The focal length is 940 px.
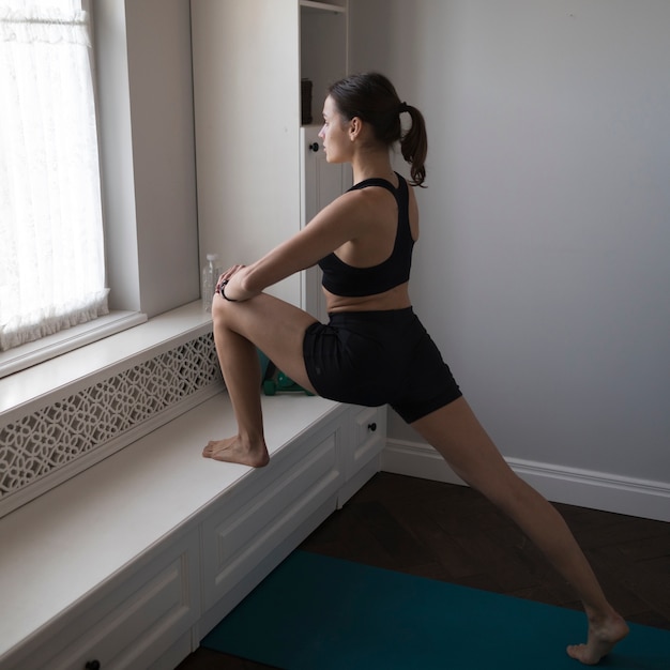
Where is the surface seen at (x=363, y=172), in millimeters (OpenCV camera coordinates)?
(71, -408, 2367)

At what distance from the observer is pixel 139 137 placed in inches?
121

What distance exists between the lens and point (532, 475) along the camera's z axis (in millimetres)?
3617

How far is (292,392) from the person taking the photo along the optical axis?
11.1 ft

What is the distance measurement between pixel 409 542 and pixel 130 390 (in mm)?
1099

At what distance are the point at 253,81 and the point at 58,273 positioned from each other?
94 centimetres

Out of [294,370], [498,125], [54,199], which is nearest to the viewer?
[294,370]

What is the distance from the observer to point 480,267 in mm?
3523

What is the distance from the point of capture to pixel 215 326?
2.52 metres

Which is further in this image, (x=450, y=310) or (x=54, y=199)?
(x=450, y=310)

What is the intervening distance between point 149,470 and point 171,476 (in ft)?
0.28

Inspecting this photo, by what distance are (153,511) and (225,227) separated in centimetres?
129

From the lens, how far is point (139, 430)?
290cm

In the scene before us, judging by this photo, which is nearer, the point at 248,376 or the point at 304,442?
the point at 248,376

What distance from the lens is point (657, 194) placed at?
321 cm

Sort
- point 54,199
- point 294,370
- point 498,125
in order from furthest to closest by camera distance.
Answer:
point 498,125
point 54,199
point 294,370

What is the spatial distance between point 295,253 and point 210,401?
3.66 ft

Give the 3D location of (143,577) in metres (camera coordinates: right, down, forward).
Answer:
(-0.46, 0.59, 2.28)

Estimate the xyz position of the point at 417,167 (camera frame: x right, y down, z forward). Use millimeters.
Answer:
(215, -434, 2438)

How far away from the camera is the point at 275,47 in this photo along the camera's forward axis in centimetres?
316

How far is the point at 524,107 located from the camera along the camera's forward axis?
3.32m

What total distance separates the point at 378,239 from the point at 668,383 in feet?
5.14

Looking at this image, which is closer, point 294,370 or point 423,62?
point 294,370
